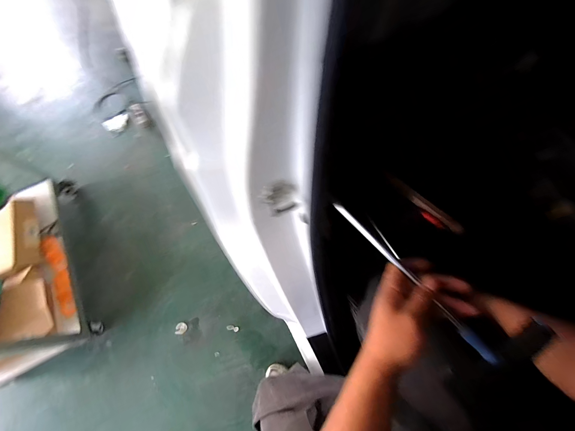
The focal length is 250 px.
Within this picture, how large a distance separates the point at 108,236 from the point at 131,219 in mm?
158

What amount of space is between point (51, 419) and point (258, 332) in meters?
0.964

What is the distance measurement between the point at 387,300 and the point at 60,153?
80.53 inches

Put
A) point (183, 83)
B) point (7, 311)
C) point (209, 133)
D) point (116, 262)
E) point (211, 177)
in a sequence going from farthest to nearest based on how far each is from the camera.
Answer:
point (116, 262)
point (7, 311)
point (211, 177)
point (209, 133)
point (183, 83)

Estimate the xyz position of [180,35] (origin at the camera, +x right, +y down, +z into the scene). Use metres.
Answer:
(-0.085, -0.144, 0.203)

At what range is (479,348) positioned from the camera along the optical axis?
0.322m

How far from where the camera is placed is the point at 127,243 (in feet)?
4.711

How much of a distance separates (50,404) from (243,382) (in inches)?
34.07

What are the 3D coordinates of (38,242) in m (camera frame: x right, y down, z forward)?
(-1.173, 0.128, 1.195)

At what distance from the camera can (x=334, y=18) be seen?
154 millimetres

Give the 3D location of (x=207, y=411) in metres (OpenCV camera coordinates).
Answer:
(-0.346, 0.842, 1.093)

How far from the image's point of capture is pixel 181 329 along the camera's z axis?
47.51 inches

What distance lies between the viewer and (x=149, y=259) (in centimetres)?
138.0

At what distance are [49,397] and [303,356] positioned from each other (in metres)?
1.204

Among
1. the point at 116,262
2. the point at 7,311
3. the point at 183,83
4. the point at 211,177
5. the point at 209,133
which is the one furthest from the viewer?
the point at 116,262

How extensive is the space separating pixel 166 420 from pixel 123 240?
91.5cm

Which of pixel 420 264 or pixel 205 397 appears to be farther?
pixel 205 397

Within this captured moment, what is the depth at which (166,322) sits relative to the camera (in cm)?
121.9

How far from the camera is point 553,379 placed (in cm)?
36.8

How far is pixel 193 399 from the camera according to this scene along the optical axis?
1114 mm

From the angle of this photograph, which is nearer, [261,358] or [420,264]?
[420,264]

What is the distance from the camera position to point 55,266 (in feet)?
3.891
